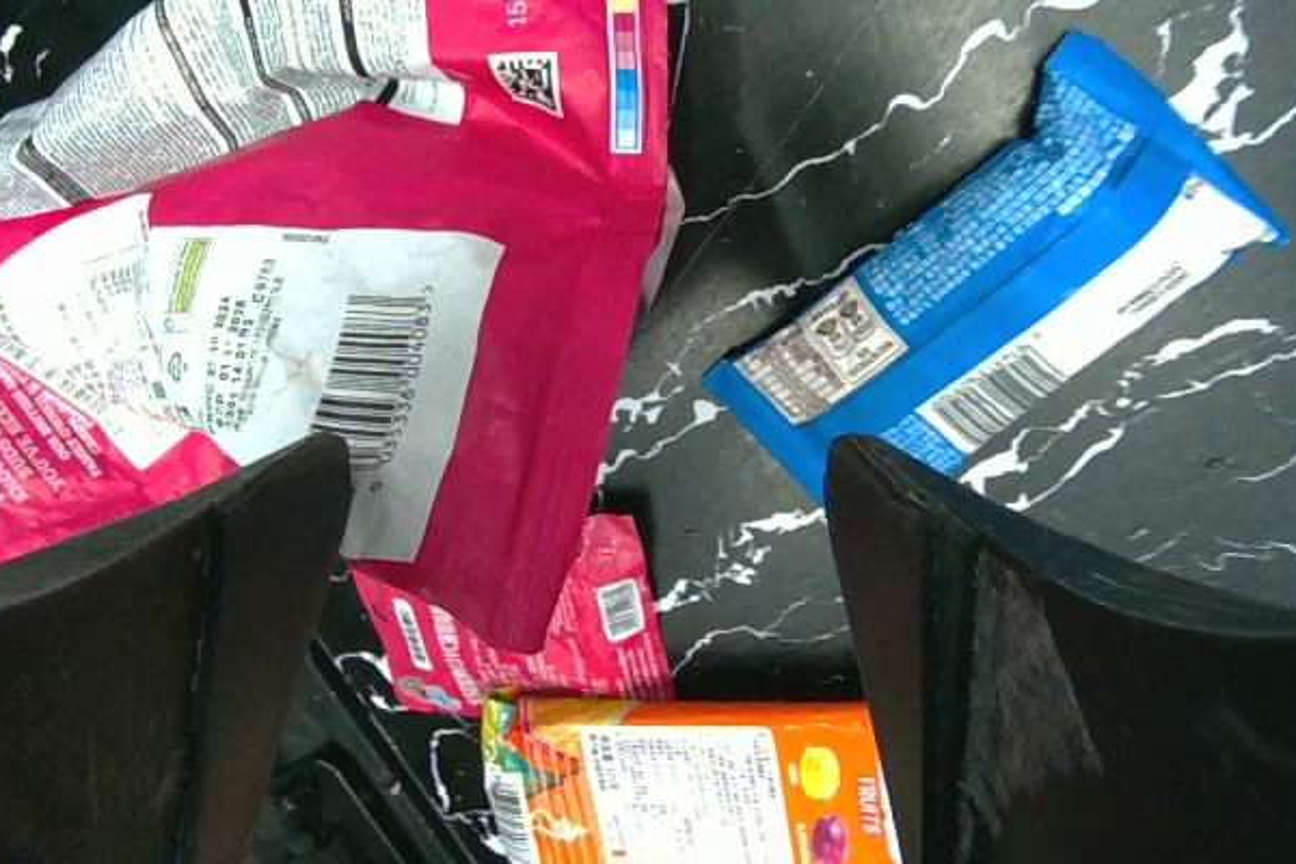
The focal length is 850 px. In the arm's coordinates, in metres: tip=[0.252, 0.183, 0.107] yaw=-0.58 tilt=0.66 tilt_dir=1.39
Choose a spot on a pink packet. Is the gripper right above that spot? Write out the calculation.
Pink packet: at (528, 638)
Where the gripper would land: (588, 449)
Gap right in the picture ≈ -0.002 m
Gap up in the picture ≈ -0.023 m
Picture right, in the arm's axes = (cos(yaw), sin(yaw)) = (cos(-0.58), sin(-0.58)) = (0.836, -0.548)
Picture up, in the arm's axes = (-sin(yaw), cos(yaw)) = (0.548, 0.836)
Move = gap right × picture right + gap up × picture up = -0.002 × (0.836, -0.548) + (-0.023) × (0.548, 0.836) = (-0.014, -0.018) m
New position = tip + move = (0.252, 0.183) + (-0.014, -0.018) = (0.238, 0.165) m
Length of the move = √((-0.014)² + (-0.018)²) = 0.023 m
Lined up (within 0.02 m)? 0.023 ≥ 0.02, so no
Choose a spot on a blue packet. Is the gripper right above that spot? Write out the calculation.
Blue packet: at (1001, 290)
Where the gripper would land: (588, 449)
Gap right in the picture ≈ 0.074 m
Gap up in the picture ≈ 0.020 m
Picture right, in the arm's axes = (cos(yaw), sin(yaw)) = (cos(-0.58), sin(-0.58)) = (0.836, -0.548)
Picture up, in the arm's axes = (-sin(yaw), cos(yaw)) = (0.548, 0.836)
Move = gap right × picture right + gap up × picture up = 0.074 × (0.836, -0.548) + 0.020 × (0.548, 0.836) = (0.073, -0.024) m
New position = tip + move = (0.252, 0.183) + (0.073, -0.024) = (0.325, 0.159) m
Length of the move = √(0.073² + (-0.024)²) = 0.077 m
Lined up (within 0.02 m)? 0.077 ≥ 0.02, so no
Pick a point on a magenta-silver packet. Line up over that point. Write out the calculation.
Magenta-silver packet: at (463, 240)
Where the gripper would land: (588, 449)
Gap right in the picture ≈ -0.032 m
Gap up in the picture ≈ 0.032 m
Picture right, in the arm's axes = (cos(yaw), sin(yaw)) = (cos(-0.58), sin(-0.58)) = (0.836, -0.548)
Picture up, in the arm's axes = (-sin(yaw), cos(yaw)) = (0.548, 0.836)
Move = gap right × picture right + gap up × picture up = -0.032 × (0.836, -0.548) + 0.032 × (0.548, 0.836) = (-0.009, 0.044) m
New position = tip + move = (0.252, 0.183) + (-0.009, 0.044) = (0.243, 0.227) m
Length of the move = √((-0.009)² + 0.044²) = 0.045 m
Lined up before moving (within 0.02 m)? 0.045 ≥ 0.02, so no
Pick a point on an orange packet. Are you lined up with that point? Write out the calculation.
Orange packet: at (687, 787)
Where the gripper would land: (588, 449)
Gap right in the picture ≈ 0.007 m
Gap up in the picture ≈ -0.140 m
Picture right, in the arm's axes = (cos(yaw), sin(yaw)) = (cos(-0.58), sin(-0.58)) = (0.836, -0.548)
Picture up, in the arm's axes = (-sin(yaw), cos(yaw)) = (0.548, 0.836)
Move = gap right × picture right + gap up × picture up = 0.007 × (0.836, -0.548) + (-0.140) × (0.548, 0.836) = (-0.071, -0.121) m
New position = tip + move = (0.252, 0.183) + (-0.071, -0.121) = (0.181, 0.062) m
Length of the move = √((-0.071)² + (-0.121)²) = 0.140 m
Lined up (within 0.02 m)? 0.140 ≥ 0.02, so no
